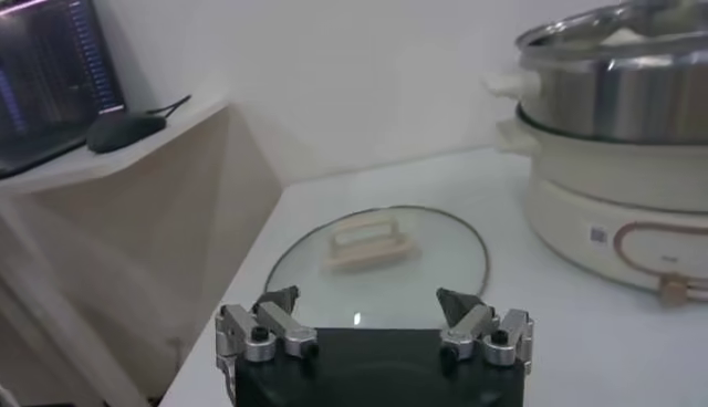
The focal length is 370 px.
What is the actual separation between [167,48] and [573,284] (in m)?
0.739

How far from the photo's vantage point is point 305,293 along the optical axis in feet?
1.434

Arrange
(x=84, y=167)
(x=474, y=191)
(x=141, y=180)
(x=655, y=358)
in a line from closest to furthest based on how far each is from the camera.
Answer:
1. (x=655, y=358)
2. (x=84, y=167)
3. (x=474, y=191)
4. (x=141, y=180)

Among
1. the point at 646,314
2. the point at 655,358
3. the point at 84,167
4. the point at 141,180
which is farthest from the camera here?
the point at 141,180

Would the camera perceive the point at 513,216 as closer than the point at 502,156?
Yes

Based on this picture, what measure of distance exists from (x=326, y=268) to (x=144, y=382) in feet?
3.481

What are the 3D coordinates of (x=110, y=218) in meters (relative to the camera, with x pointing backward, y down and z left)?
(-0.852, 0.031, 0.580)

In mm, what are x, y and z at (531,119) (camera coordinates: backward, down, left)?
(-361, -85, -175)

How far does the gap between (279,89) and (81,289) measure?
80.3cm

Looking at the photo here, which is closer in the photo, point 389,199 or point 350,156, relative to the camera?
point 389,199

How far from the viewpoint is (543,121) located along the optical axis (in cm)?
34.2

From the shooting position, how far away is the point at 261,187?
0.787 meters

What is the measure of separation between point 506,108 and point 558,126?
14.34 inches

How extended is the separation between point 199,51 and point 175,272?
54.7 cm

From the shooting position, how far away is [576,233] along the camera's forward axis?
1.159ft

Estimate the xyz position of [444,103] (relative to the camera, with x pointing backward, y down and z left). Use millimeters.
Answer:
(-668, -187, -162)

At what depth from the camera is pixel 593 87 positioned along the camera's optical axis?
278mm

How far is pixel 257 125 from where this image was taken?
721 millimetres

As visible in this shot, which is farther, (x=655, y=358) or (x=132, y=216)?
(x=132, y=216)

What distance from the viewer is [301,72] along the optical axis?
66.5 cm

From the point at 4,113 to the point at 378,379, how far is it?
2.968 ft

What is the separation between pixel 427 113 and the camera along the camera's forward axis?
0.680 m

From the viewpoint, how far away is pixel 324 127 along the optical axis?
0.711 m
